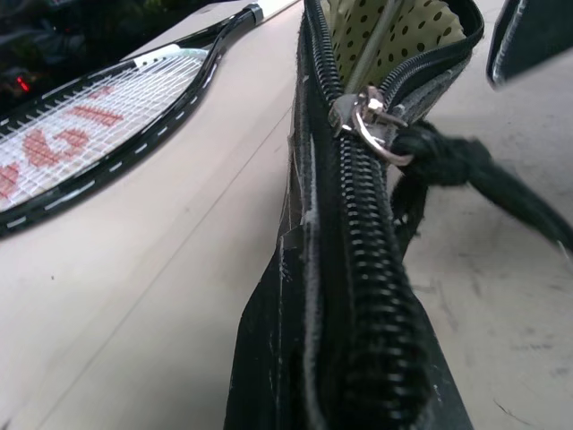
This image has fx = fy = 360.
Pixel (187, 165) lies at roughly 30.7 cm from the camera.
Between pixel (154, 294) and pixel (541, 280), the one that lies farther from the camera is pixel (154, 294).
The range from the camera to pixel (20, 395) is 18.5 cm.
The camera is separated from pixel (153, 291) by 21.3 cm.
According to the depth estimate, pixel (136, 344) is 19.0 cm from the camera.
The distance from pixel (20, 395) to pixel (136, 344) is 6.6 cm.
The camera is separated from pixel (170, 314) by 19.8 cm.
